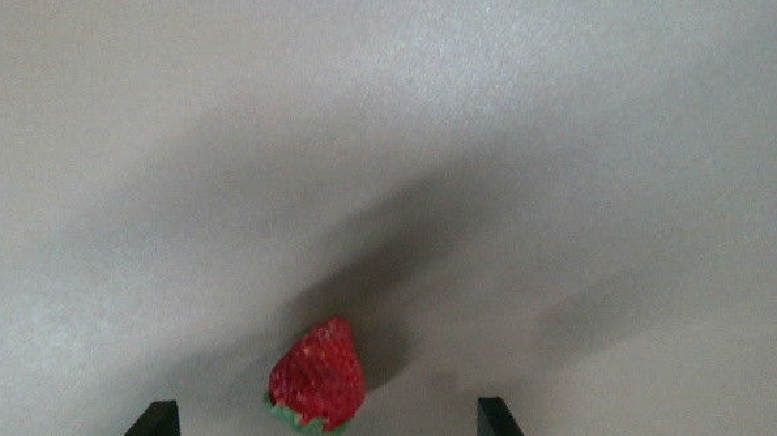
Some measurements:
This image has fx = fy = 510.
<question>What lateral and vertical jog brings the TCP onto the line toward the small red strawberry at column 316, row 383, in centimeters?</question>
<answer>0.4 left, then 0.7 up</answer>
